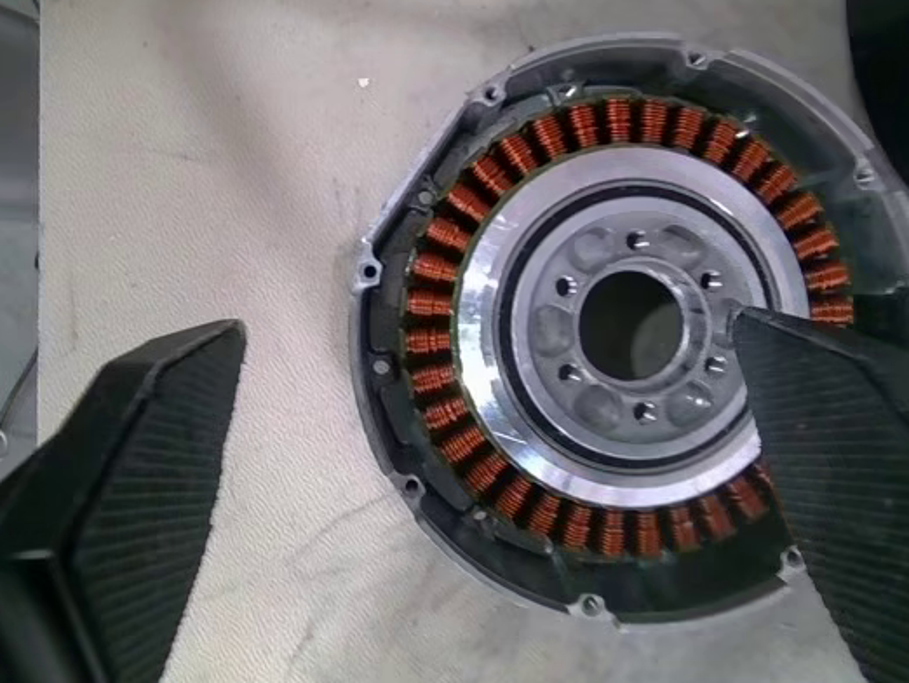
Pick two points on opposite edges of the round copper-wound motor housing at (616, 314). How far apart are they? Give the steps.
Actual size ≈ 9.5 cm
Opposite edges: (509, 589), (719, 54)
Apparent size = √((719 − 509)² + (589 − 54)²) = 575 px
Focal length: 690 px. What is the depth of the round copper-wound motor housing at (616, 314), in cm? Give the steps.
Depth = focal length × actual size ÷ apparent size = 690 × 9.5 ÷ 575 = 11.4 cm
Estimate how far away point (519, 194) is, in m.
0.117
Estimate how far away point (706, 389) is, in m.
0.118
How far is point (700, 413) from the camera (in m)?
0.118
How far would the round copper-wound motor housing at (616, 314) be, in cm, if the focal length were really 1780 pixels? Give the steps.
Depth = focal length × actual size ÷ apparent size = 1780 × 9.5 ÷ 575 = 29.4 cm
